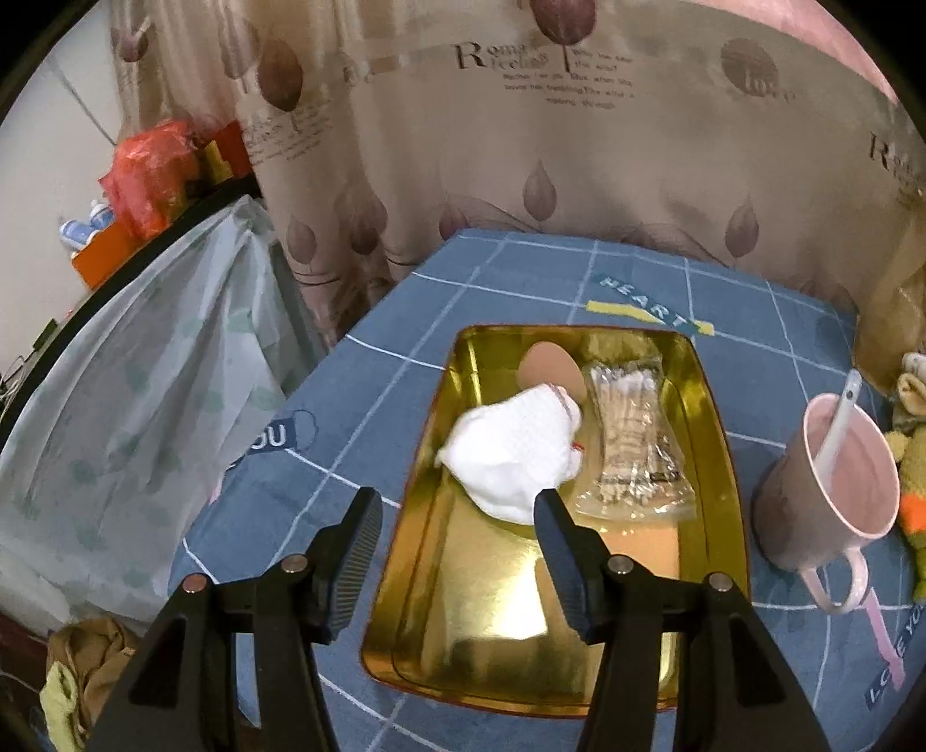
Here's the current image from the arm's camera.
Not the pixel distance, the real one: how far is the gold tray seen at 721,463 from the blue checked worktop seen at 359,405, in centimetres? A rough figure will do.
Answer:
27 cm
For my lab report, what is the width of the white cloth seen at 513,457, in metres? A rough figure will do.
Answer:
0.08 m
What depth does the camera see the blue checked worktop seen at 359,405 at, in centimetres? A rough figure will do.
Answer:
29 cm
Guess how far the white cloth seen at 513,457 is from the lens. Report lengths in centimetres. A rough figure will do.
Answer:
19 cm
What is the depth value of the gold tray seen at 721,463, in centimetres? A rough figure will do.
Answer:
16 cm
